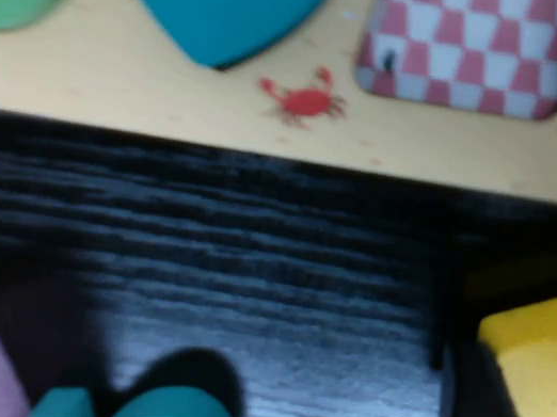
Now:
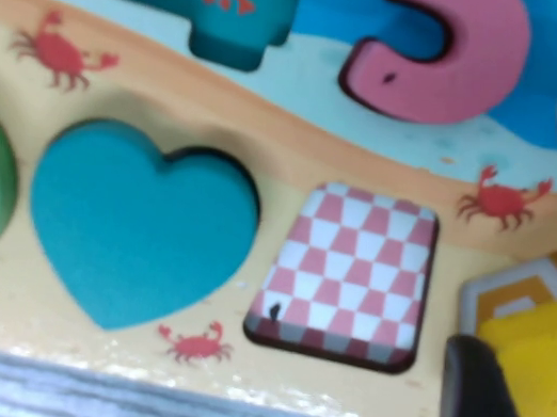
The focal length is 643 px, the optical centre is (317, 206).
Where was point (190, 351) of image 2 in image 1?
[298, 108]
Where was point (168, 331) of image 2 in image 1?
[271, 84]
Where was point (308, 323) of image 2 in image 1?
[430, 73]
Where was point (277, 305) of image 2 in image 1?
[392, 53]
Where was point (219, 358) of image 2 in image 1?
[332, 116]
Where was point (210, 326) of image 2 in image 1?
[317, 74]
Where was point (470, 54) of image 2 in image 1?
out of view
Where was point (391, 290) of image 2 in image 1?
[527, 16]
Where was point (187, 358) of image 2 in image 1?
[296, 118]
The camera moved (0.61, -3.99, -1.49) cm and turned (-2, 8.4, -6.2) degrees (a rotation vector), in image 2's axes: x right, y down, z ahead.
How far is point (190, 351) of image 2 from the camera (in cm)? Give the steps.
Match in image 1: (298, 108)
Lens distortion: small
Corrected for the turn = (298, 108) rotated by (2, -8.4, 6.2) degrees = (215, 77)
Disparity in y = 77 - 351 = -274 px
Pixels from centre = 77 - 206 = -129 px
Depth = (focal length * move down - pixels from centre * move ahead) / disparity = (643 * (-3.99) - (-129) * (-1.49)) / (-274) = (-2565.57 - 192.21) / (-274) = -2757.78 / (-274) = 10.1 cm
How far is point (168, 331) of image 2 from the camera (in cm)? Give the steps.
Match in image 1: (271, 84)
Lens distortion: small
Corrected for the turn = (271, 84) rotated by (2, -8.4, 6.2) degrees = (189, 48)
Disparity in y = 48 - 331 = -283 px
Pixels from centre = 48 - 206 = -158 px
Depth = (focal length * move down - pixels from centre * move ahead) / disparity = (643 * (-3.99) - (-158) * (-1.49)) / (-283) = (-2565.57 - 235.42) / (-283) = -2800.99 / (-283) = 9.9 cm
